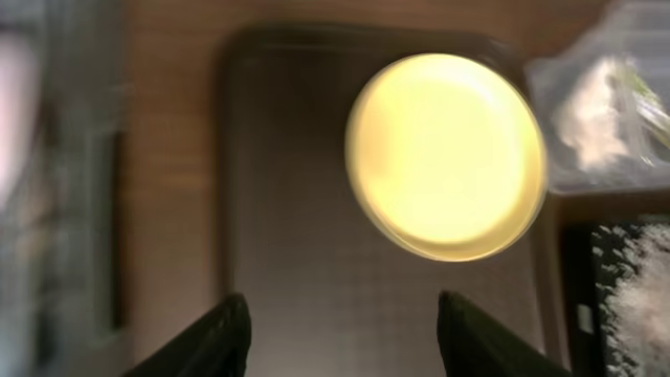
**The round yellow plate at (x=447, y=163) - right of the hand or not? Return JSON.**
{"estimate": true}

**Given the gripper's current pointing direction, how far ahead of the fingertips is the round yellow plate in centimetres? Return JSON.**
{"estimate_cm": 22.0}

